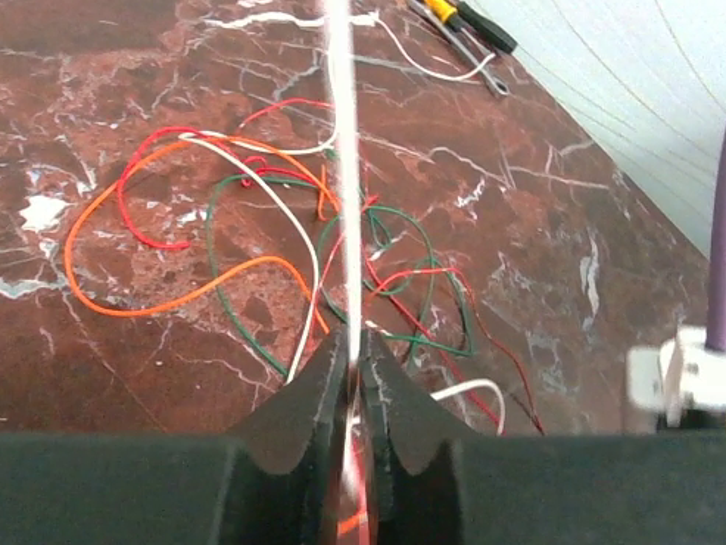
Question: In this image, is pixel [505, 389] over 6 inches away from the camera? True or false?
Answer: true

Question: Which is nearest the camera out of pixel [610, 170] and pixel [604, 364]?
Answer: pixel [604, 364]

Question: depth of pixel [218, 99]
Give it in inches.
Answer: ~13.0 inches

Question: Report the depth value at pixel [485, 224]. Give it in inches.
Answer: ~15.7 inches

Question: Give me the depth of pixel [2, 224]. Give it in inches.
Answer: ~8.7 inches

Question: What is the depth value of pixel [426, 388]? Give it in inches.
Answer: ~11.3 inches

